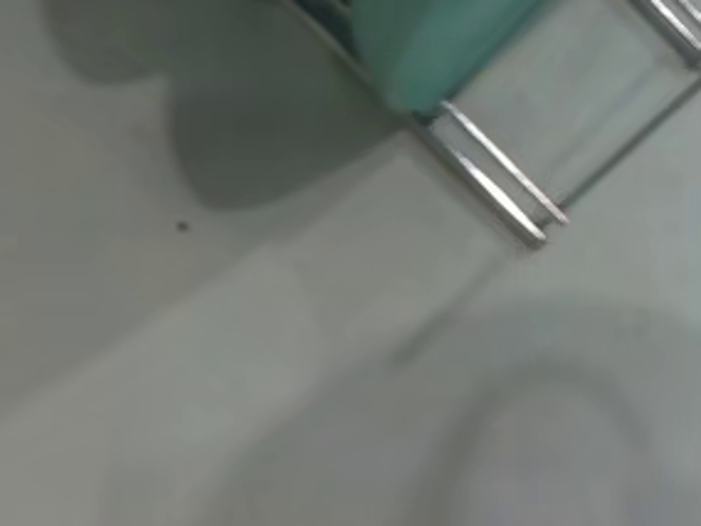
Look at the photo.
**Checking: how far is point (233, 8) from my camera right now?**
0.354m.

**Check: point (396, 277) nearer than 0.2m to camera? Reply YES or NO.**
NO.

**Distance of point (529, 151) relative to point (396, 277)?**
0.057m.

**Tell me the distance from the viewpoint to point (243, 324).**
0.320m.

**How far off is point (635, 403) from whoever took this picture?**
0.355m.

